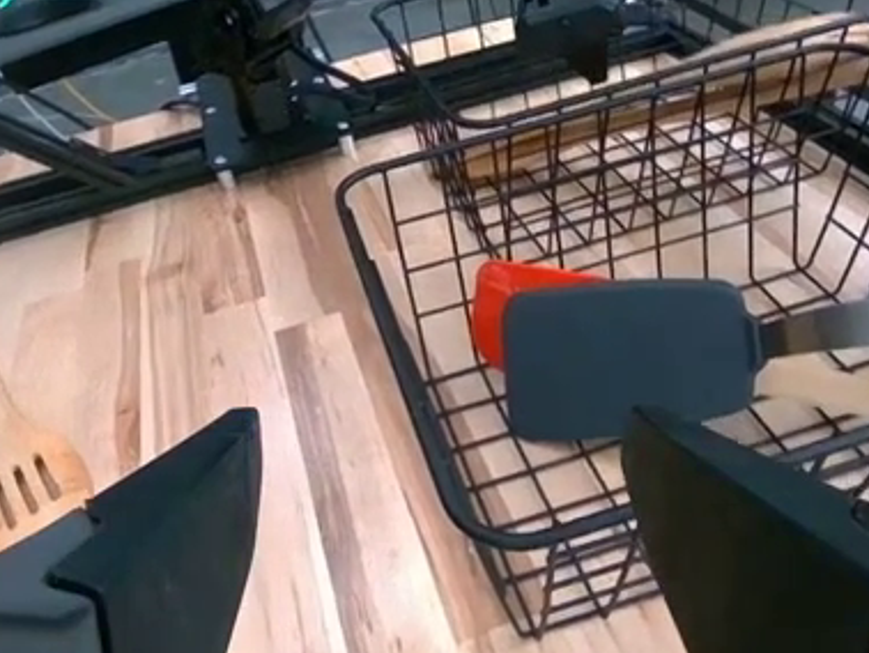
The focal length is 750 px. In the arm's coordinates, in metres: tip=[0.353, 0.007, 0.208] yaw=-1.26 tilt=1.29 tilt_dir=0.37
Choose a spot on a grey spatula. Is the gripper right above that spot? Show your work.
Grey spatula: at (624, 355)
Spot straight below the gripper: below the image
Error right in the image ≈ 0.068 m
Error up in the image ≈ 0.191 m
Image right, in the arm's axes = (cos(yaw), sin(yaw)) = (cos(-1.26), sin(-1.26)) = (0.306, -0.952)
Image up, in the arm's axes = (-sin(yaw), cos(yaw)) = (0.952, 0.306)
Move = error right × image right + error up × image up = 0.068 × (0.306, -0.952) + 0.191 × (0.952, 0.306) = (0.203, -0.006) m
Target = tip + move = (0.353, 0.007) + (0.203, -0.006) = (0.556, 0.001) m
Length of the move = √(0.203² + (-0.006)²) = 0.203 m
Lined up (within 0.02 m)? 0.203 ≥ 0.02, so no
